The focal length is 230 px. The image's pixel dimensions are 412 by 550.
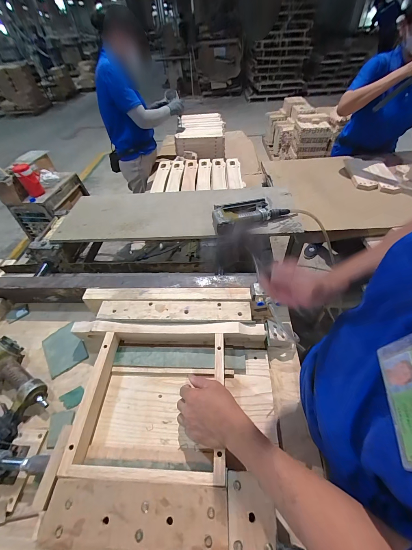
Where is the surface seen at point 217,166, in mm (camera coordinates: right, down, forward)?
(64, -575, 1218)

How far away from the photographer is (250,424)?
37.6 centimetres

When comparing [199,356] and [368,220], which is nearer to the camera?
[199,356]

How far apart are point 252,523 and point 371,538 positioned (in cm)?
17.7

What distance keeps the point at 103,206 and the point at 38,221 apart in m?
1.209

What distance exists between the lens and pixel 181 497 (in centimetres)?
36.5

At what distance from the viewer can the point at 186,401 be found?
0.424 m

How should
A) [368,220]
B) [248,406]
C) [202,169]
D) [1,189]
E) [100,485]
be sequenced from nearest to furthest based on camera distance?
[100,485] → [248,406] → [368,220] → [202,169] → [1,189]

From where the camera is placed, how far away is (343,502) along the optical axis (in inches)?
10.30

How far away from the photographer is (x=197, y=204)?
827mm

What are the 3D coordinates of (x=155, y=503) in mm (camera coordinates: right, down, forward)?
(-80, 359, 362)

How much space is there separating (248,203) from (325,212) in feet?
1.648

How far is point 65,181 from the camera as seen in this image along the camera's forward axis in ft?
5.838

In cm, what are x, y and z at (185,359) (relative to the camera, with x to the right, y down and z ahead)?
(-5.1, 20.5, 55.8)

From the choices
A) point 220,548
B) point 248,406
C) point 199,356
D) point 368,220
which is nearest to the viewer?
point 220,548

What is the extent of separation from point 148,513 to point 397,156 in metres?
1.669

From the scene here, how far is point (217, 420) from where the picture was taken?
0.389 metres

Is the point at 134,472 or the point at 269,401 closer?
the point at 134,472

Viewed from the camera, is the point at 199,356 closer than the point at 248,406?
No

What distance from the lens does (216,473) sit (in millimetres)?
380

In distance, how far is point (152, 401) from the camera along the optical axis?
1.676ft

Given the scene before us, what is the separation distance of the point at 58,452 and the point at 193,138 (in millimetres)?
1448

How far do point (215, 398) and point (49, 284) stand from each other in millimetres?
566
